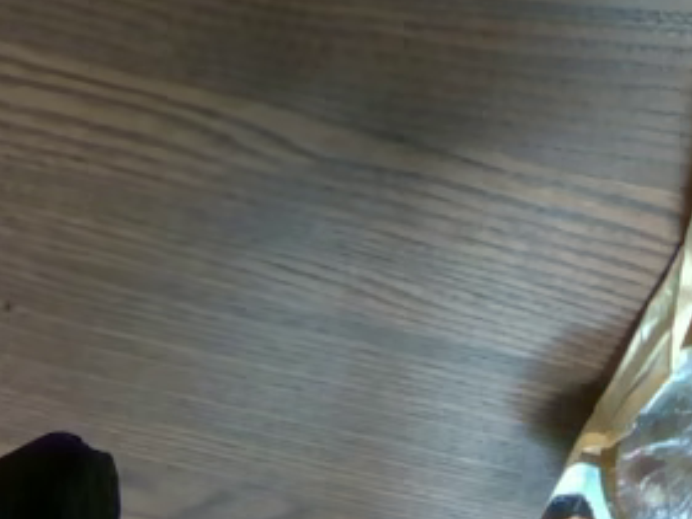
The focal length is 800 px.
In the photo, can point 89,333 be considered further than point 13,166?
Yes

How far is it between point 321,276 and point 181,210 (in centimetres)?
5.1

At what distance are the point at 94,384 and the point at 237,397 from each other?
2.10 inches

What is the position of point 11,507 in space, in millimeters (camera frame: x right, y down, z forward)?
(-32, 24, 88)

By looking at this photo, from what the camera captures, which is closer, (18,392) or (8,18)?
(8,18)

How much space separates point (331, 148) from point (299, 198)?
0.069 feet

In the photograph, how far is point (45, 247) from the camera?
295mm

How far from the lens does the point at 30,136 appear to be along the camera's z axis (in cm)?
27.5

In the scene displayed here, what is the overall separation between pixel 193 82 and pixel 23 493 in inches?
7.25

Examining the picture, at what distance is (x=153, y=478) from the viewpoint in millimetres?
340

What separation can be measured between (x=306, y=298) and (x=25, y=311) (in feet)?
0.33

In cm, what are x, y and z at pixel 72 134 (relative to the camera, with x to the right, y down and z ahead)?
(-8.6, -4.1, 27.2)

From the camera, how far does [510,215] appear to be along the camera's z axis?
258 mm

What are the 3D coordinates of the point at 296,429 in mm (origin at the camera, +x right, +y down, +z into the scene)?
(-17, 64, 316)

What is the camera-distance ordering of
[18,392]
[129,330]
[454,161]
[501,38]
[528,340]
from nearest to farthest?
1. [501,38]
2. [454,161]
3. [528,340]
4. [129,330]
5. [18,392]

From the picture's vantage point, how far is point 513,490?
0.31m

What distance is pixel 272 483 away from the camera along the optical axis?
0.33 m

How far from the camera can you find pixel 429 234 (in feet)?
0.88

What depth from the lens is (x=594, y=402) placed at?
28.7cm

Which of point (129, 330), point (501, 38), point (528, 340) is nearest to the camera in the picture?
point (501, 38)

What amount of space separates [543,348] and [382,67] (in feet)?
0.37

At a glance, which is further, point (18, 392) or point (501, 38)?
point (18, 392)

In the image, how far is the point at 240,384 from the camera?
310mm
